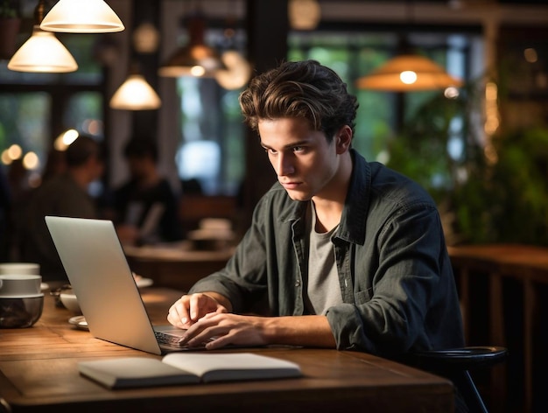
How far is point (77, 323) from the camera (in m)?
3.756
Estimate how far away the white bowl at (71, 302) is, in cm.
423.7
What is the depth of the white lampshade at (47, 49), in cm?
490.6
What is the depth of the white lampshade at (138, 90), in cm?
908.4
